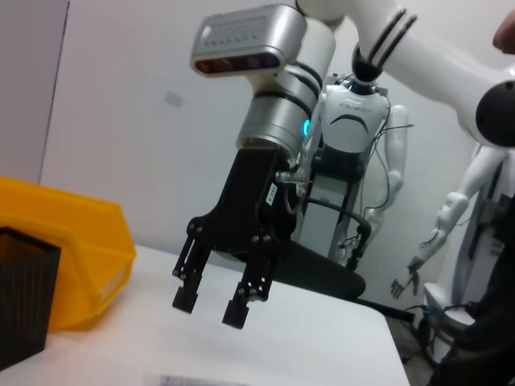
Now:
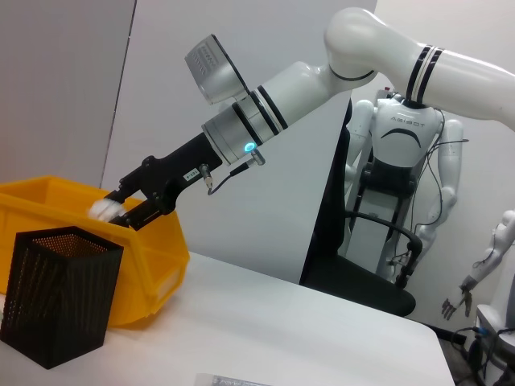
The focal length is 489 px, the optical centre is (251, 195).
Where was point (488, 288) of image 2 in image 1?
[434, 267]
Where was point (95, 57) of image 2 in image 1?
[29, 44]
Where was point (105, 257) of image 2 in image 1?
[40, 260]
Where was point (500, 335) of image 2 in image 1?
[446, 312]
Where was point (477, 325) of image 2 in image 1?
[425, 303]
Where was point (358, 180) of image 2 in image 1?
[309, 166]
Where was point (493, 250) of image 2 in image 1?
[438, 231]
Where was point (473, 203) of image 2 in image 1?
[418, 186]
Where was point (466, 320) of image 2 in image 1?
[414, 298]
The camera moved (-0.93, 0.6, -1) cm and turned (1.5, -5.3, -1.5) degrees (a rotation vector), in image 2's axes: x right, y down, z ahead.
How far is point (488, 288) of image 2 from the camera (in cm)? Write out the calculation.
Match in image 1: (434, 267)
Lens distortion: small
Corrected for the turn = (434, 267) rotated by (-1.5, 5.3, 1.5) degrees = (486, 289)
Shift in x = 486 - 488 = -2 px, too small to triangulate
Estimated depth ≈ 291.5 cm
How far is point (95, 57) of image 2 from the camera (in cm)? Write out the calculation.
Match in image 1: (29, 44)
Lens distortion: small
Corrected for the turn = (29, 44) rotated by (-1.5, 5.3, 1.5) degrees = (87, 58)
Shift in x = 87 - 95 = -8 px, too small to triangulate
Estimated depth ≈ 84.3 cm
